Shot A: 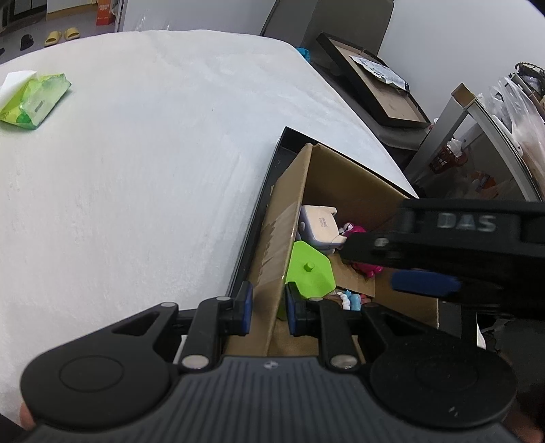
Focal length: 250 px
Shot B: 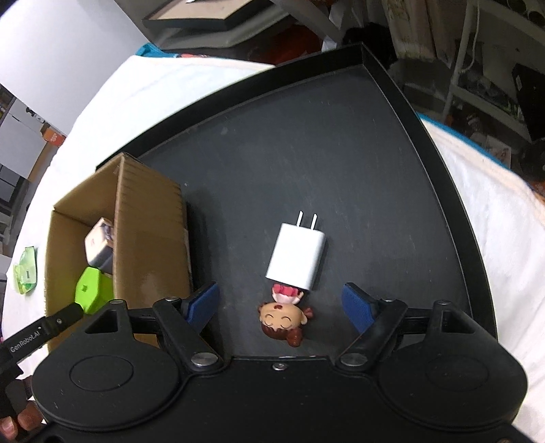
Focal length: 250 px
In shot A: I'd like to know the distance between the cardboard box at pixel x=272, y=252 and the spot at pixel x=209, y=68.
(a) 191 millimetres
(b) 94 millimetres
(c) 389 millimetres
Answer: c
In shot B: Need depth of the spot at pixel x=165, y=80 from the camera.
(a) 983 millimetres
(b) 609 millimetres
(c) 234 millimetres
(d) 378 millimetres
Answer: d
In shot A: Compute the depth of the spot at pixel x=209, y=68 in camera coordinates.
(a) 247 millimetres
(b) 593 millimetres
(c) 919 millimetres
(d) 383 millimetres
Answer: d
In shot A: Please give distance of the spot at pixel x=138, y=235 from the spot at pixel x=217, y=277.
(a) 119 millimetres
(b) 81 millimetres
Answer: b
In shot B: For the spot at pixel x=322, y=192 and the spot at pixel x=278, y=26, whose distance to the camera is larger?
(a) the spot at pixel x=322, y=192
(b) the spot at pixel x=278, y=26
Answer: b
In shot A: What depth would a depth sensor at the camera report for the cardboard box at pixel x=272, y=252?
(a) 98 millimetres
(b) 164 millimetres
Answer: b
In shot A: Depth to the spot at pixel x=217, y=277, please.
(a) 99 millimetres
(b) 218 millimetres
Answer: b
